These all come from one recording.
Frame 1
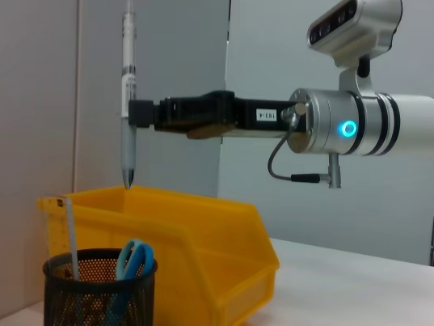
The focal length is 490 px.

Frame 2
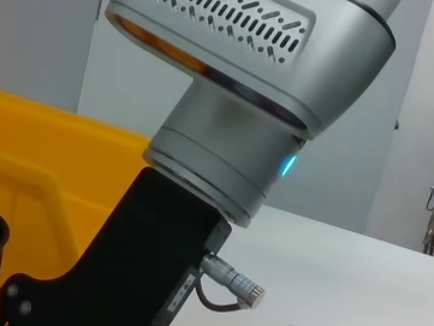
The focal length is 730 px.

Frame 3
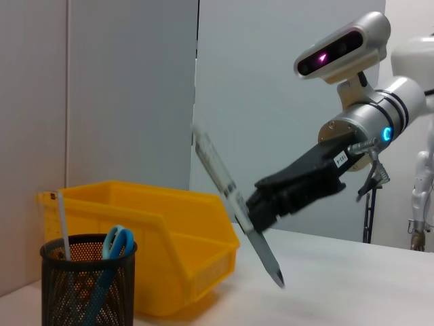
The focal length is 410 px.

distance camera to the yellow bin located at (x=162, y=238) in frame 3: 434mm
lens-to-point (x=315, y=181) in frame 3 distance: 404mm
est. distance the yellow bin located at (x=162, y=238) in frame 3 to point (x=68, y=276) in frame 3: 118mm
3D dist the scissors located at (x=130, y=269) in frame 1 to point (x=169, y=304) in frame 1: 88mm
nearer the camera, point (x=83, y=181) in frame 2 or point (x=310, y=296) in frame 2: point (x=83, y=181) in frame 2
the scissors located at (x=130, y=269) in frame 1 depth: 379mm
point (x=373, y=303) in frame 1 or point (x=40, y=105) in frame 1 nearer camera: point (x=40, y=105) in frame 1
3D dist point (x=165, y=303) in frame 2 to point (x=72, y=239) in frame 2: 165mm
